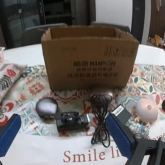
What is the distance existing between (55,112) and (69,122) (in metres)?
0.04

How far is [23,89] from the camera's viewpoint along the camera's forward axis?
0.931 feet

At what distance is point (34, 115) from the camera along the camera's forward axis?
22.0cm

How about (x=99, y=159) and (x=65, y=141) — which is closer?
(x=99, y=159)

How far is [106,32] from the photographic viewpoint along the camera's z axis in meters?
0.32

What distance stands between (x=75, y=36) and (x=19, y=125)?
31.0 cm

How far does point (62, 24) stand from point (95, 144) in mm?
725

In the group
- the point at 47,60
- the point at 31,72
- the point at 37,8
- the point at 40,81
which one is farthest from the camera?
the point at 37,8

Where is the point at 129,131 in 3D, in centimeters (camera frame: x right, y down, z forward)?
(4.3, 4.1, 7.6)

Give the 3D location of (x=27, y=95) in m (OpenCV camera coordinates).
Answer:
(-0.157, 0.039, 0.268)

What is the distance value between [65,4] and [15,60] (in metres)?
2.25

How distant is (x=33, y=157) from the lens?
0.14 metres

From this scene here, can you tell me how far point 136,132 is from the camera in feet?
0.60

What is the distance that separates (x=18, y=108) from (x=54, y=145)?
0.14 m

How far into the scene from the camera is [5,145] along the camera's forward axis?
5.6cm

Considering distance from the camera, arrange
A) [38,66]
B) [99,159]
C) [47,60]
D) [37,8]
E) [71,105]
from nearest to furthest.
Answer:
1. [99,159]
2. [47,60]
3. [71,105]
4. [38,66]
5. [37,8]

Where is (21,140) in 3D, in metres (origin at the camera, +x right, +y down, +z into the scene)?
(-0.126, 0.126, 0.167)

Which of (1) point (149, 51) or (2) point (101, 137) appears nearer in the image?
(2) point (101, 137)

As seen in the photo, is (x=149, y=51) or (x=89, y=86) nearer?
(x=89, y=86)

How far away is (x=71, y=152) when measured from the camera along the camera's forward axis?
0.538 feet

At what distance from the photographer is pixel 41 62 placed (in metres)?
0.42

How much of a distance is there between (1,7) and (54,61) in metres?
1.75

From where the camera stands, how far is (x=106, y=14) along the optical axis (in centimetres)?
119.5
